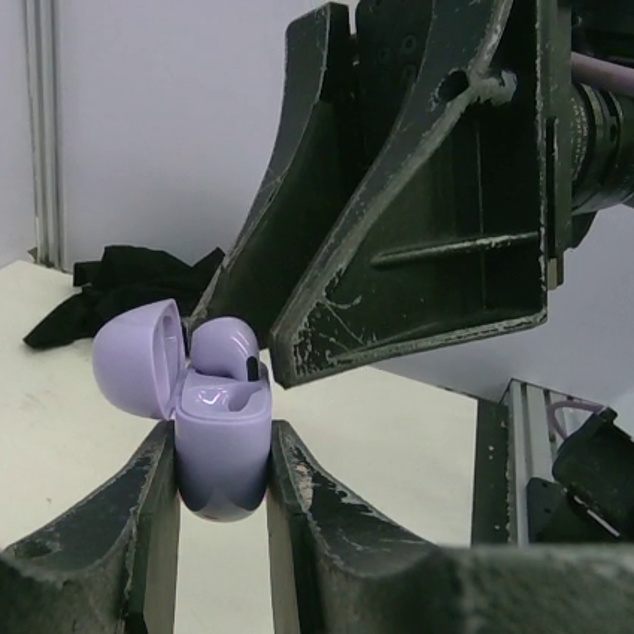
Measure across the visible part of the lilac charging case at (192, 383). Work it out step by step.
Real size ≈ 4.6 cm
Edges: (136, 308), (266, 482)
Size in pixels = √((266 - 136)² + (482 - 308)²) = 217 px
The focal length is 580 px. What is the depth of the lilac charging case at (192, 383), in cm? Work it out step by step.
Depth = focal length · real size / size in pixels = 580 · 4.6 / 217 = 12.3 cm
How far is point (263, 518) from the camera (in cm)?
52.7
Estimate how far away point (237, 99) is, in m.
0.746
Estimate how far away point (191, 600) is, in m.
0.447
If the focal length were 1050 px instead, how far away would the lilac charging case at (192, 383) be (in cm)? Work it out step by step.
Depth = focal length · real size / size in pixels = 1050 · 4.6 / 217 = 22.3 cm
